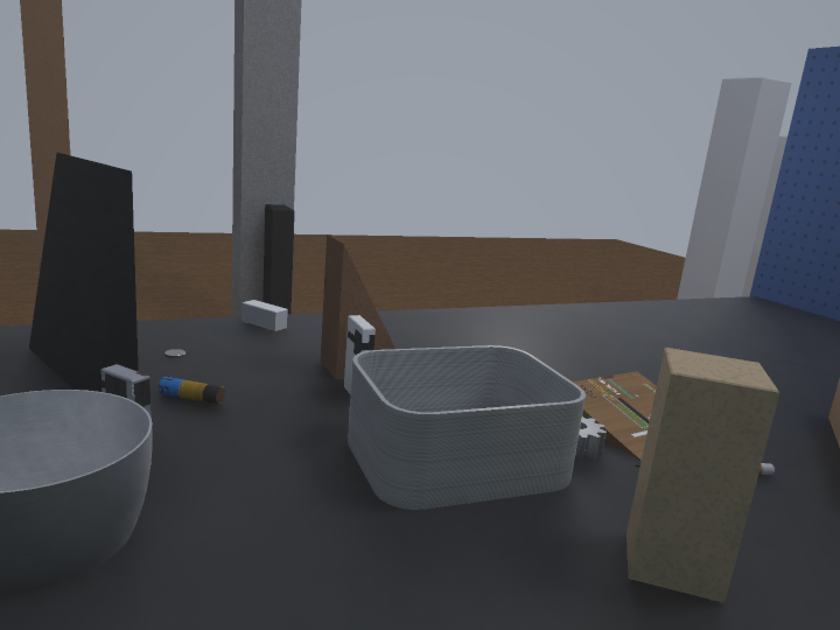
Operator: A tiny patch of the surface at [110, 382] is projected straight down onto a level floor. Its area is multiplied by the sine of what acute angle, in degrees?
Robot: 0
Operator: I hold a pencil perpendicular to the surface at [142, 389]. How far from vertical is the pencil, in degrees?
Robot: 90
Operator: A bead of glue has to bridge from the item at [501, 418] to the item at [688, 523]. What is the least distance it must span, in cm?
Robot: 5
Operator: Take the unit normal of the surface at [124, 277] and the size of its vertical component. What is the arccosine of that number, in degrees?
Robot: 90
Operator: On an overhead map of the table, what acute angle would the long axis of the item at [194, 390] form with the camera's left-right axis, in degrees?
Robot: 12
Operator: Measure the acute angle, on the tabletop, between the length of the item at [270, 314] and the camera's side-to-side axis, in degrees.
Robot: 31
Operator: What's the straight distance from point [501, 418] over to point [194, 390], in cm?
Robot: 25
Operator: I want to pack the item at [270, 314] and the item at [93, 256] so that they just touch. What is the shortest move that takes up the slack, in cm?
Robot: 17
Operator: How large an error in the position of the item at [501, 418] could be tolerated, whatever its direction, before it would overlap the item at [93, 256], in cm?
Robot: 17
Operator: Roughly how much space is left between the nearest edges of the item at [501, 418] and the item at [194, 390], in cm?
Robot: 11
